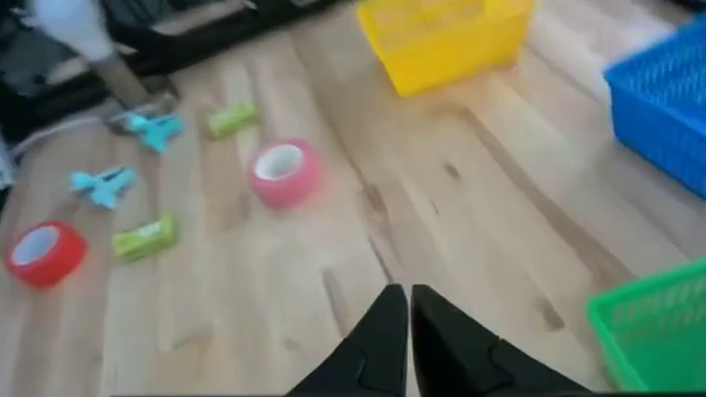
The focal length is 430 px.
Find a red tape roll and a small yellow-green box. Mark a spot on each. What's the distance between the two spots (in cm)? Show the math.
Red tape roll: pixel (50, 249), depth ≈ 37.4 cm
Small yellow-green box: pixel (147, 239), depth ≈ 37.2 cm
Difference in the image plane ≈ 8.7 cm
Depth difference = 37.4 − 37.2 = 0.2 cm
Total distance = √(difference in the image plane² + depth difference²) = √(8.7² + 0.2²) = 8.7 cm
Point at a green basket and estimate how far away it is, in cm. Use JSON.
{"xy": [677, 322], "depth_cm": 22.9}
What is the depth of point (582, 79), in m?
0.38
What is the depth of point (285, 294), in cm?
31.7
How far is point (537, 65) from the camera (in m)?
0.41
